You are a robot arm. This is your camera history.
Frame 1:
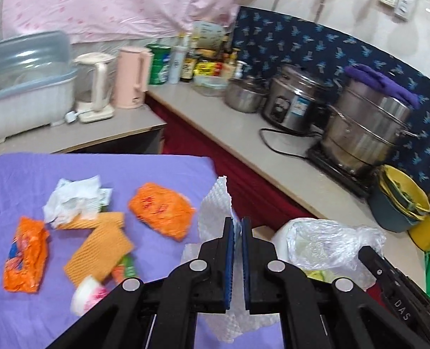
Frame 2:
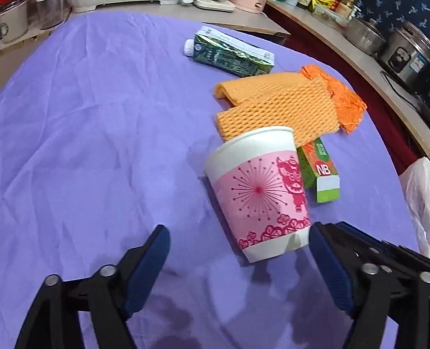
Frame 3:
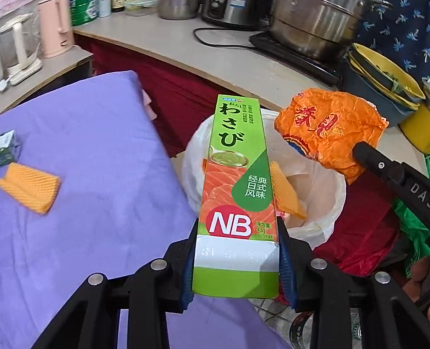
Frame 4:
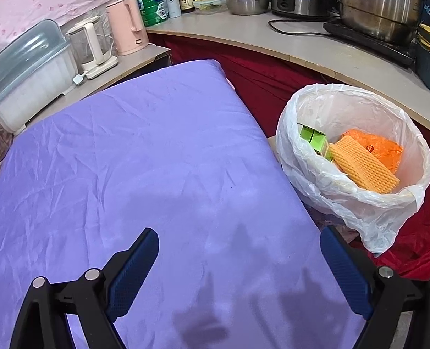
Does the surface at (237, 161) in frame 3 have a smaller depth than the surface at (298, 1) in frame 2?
yes
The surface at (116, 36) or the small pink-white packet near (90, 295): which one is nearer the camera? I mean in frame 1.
the small pink-white packet near (90, 295)
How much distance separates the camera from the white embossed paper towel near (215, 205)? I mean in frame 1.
about 140mm
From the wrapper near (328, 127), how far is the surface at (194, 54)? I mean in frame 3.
about 423mm
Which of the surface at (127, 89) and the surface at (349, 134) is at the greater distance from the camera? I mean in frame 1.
the surface at (127, 89)
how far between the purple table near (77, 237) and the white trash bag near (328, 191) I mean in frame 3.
about 392mm
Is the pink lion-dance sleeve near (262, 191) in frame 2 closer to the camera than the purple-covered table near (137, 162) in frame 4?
yes
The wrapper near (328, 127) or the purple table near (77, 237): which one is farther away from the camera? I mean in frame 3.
the purple table
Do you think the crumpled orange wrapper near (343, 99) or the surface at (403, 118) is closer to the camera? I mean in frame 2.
the crumpled orange wrapper near (343, 99)
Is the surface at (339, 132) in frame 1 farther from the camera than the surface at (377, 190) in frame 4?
yes
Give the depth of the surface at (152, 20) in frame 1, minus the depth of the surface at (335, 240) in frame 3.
186mm
